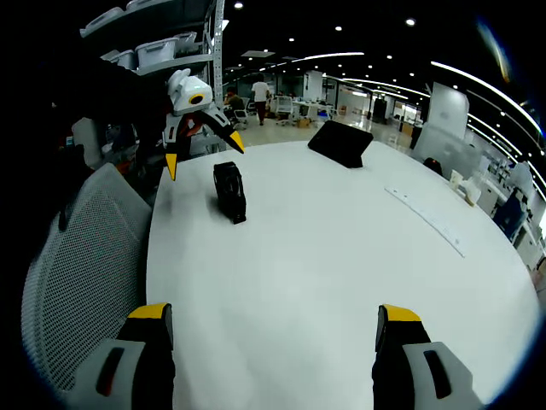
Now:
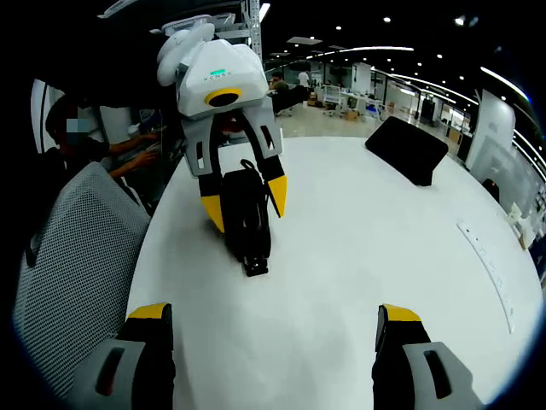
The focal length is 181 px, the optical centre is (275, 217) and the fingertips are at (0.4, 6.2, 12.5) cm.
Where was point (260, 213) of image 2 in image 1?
[239, 184]
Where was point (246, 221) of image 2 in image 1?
[232, 185]
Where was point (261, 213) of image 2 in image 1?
[239, 184]
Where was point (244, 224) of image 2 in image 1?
[231, 187]
